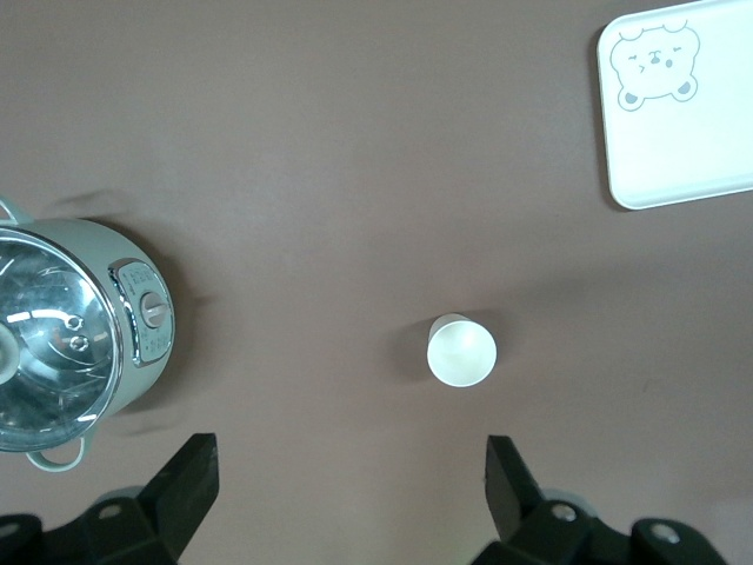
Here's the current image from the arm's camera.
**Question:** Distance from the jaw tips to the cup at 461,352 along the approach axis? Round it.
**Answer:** Approx. 33 cm.

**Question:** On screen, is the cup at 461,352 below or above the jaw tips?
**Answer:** Above.

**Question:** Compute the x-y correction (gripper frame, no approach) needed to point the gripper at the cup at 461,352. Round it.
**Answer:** Right 10 cm, down 4 cm.

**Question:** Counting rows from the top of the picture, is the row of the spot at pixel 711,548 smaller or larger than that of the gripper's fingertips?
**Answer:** Larger.

